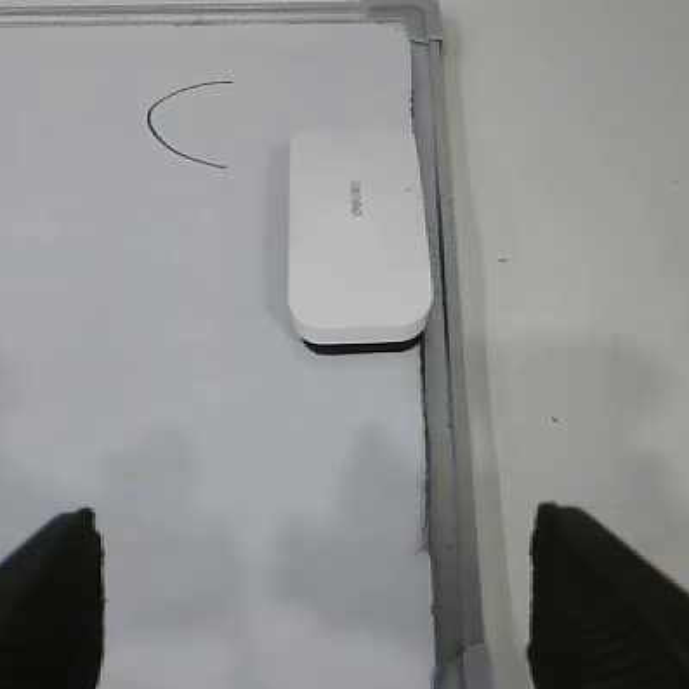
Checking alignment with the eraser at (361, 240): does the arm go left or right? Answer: Right
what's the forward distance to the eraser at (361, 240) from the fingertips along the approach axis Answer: 255 mm
